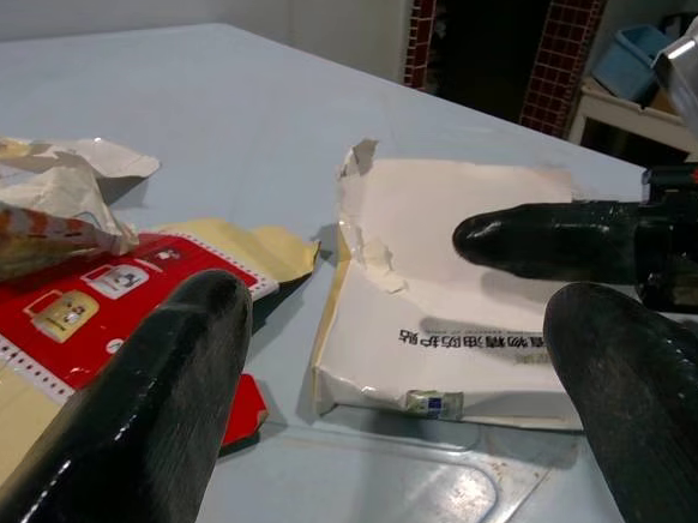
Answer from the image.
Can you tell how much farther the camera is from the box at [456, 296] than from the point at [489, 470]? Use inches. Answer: 2.6
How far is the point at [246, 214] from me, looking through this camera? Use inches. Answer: 10.6
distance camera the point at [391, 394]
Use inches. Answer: 6.5
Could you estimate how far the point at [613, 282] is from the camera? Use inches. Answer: 6.8
